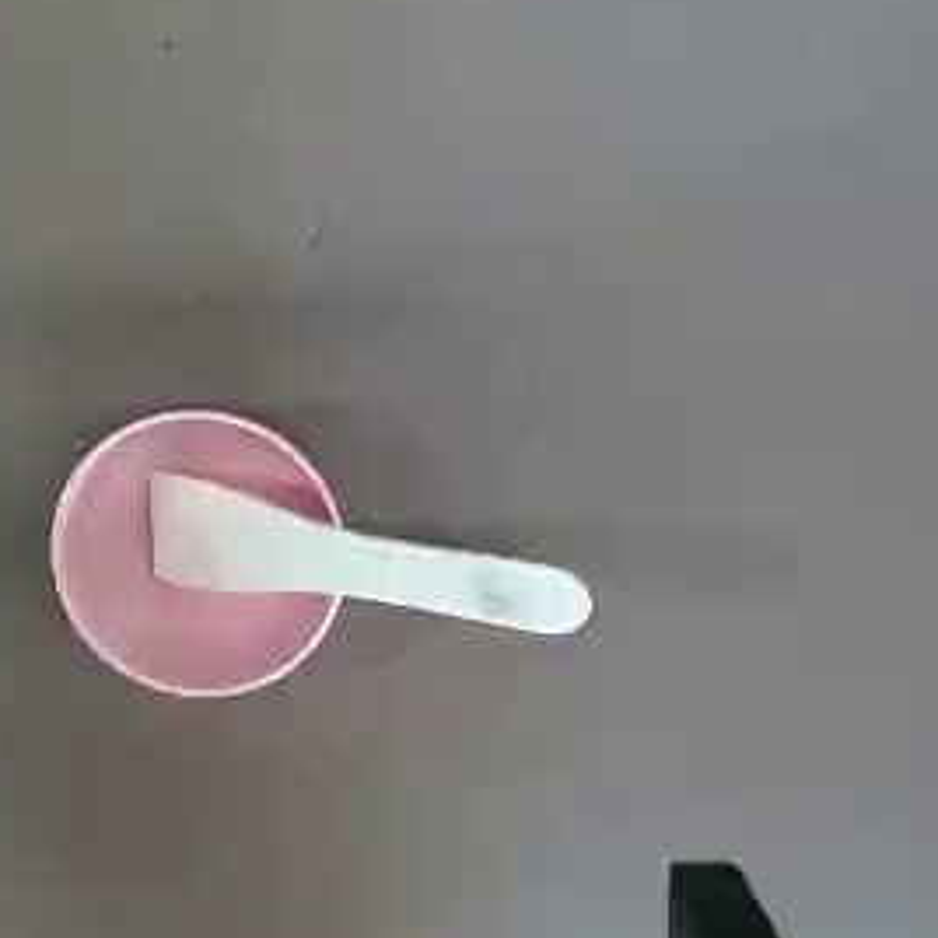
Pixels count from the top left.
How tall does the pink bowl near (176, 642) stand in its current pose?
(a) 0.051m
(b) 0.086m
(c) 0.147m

a

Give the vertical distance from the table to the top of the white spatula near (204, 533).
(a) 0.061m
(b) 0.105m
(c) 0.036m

b

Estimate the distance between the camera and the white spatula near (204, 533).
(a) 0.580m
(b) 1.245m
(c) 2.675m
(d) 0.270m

a

